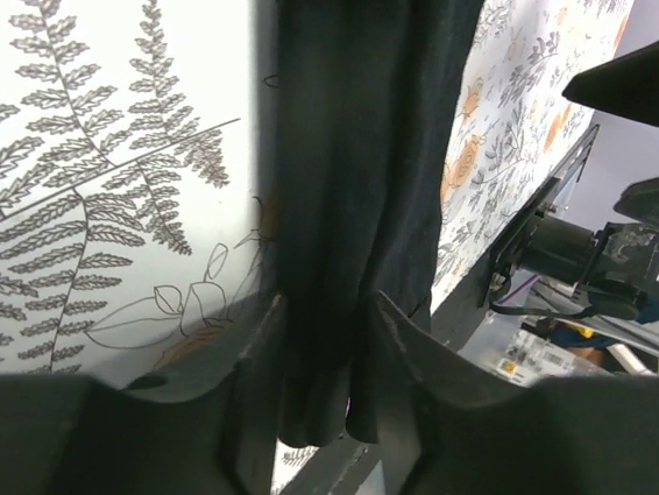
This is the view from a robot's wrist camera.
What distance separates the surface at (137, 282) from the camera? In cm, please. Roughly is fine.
About 10 centimetres
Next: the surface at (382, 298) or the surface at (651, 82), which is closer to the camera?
The surface at (382, 298)
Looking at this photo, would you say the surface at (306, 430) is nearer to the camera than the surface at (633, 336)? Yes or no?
Yes
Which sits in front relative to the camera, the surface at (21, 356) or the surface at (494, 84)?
The surface at (21, 356)
